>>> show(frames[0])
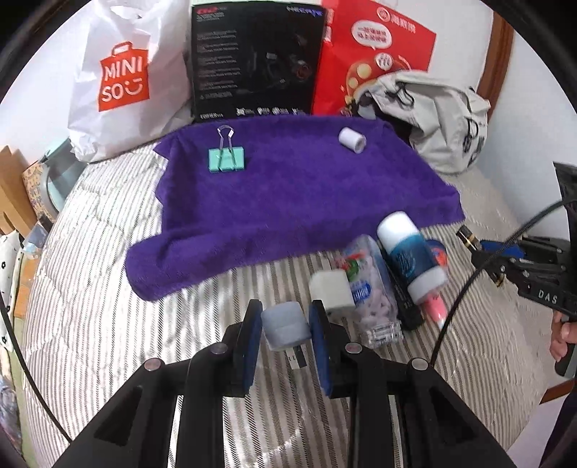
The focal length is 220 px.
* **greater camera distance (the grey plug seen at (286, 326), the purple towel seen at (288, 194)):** purple towel
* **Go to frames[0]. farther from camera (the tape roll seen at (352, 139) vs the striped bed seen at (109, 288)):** tape roll
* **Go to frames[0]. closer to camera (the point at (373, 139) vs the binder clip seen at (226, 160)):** binder clip seen at (226, 160)
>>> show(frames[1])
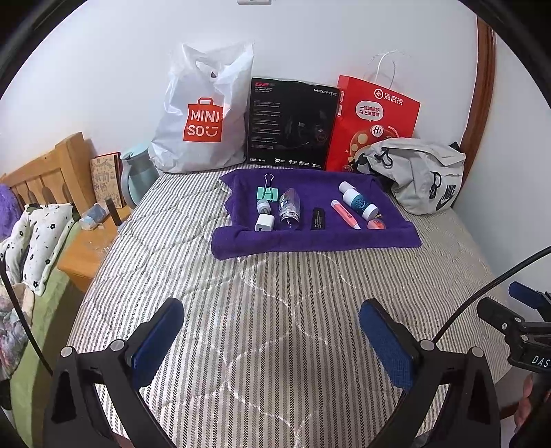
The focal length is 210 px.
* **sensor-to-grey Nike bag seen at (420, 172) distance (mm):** 380
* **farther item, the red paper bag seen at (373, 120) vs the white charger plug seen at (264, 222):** red paper bag
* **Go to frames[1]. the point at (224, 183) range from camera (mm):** 468
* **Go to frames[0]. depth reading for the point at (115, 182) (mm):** 238
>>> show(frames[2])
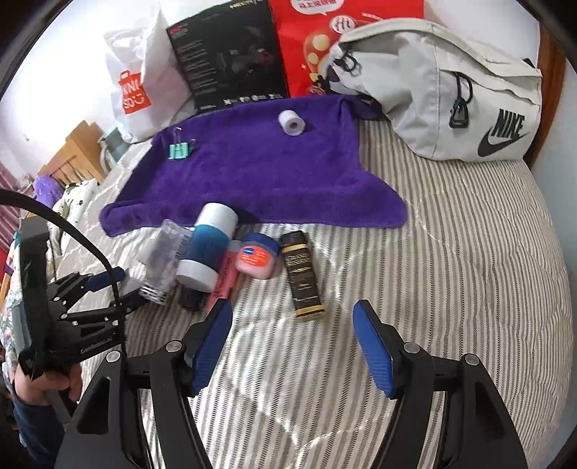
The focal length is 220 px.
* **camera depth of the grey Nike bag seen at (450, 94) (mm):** 149
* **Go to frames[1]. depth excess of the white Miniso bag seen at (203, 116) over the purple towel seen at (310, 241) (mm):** 59
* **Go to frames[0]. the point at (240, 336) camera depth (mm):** 87
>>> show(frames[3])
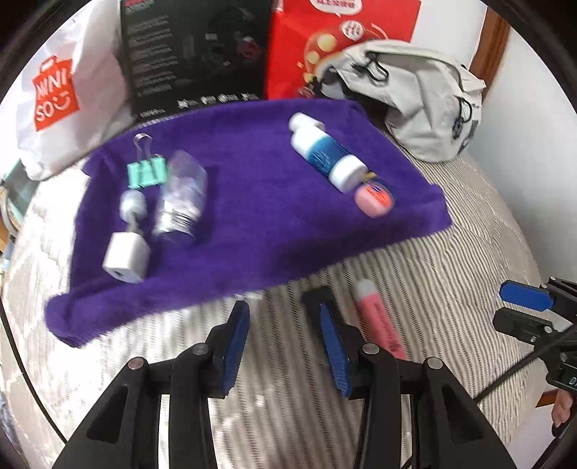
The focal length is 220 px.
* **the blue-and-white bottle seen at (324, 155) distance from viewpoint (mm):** 189
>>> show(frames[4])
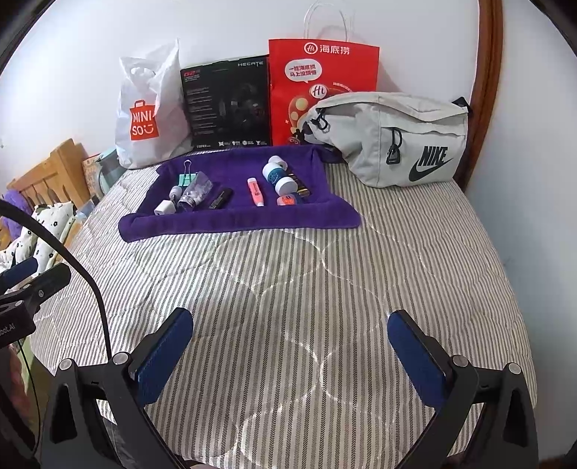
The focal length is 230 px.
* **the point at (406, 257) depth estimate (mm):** 302
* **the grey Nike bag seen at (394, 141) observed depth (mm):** 344
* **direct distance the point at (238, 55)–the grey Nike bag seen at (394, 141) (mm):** 415
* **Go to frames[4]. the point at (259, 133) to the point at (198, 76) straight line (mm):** 211
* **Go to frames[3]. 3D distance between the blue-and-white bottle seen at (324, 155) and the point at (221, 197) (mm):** 102
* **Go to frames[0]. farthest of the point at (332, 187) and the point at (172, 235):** point at (332, 187)
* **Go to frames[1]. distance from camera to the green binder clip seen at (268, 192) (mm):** 415
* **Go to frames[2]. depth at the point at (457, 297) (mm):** 151
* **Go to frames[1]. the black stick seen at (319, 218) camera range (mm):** 374
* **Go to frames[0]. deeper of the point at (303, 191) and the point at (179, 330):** point at (303, 191)
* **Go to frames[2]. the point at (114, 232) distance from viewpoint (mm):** 253
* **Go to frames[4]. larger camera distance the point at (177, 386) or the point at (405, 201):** point at (405, 201)
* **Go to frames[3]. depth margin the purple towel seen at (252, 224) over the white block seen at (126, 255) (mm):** 53
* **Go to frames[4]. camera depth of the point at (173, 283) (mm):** 281
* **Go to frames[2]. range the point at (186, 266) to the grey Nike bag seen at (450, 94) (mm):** 308
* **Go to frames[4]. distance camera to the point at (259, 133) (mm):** 512
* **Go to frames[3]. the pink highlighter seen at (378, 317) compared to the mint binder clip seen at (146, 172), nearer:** pink highlighter
